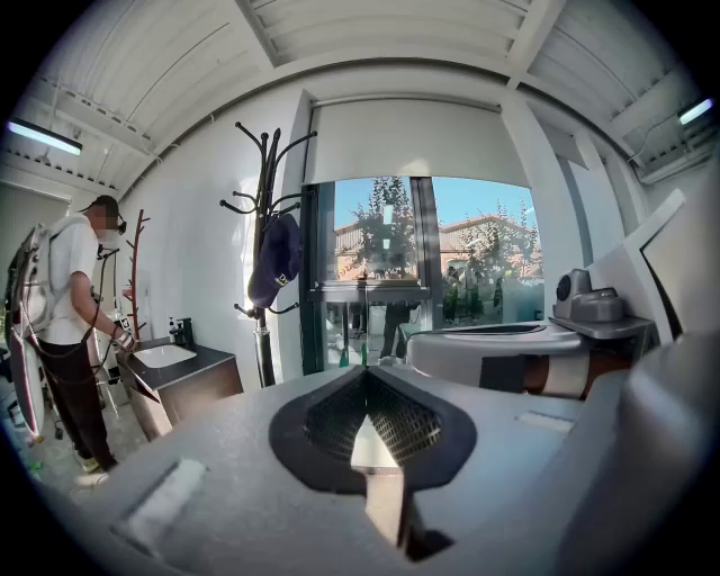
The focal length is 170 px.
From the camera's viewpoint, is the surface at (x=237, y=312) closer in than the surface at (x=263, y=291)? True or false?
false

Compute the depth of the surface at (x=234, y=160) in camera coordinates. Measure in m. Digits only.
0.797

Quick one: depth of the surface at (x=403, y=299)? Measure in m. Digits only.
0.926

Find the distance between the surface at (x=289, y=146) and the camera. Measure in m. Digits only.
0.490

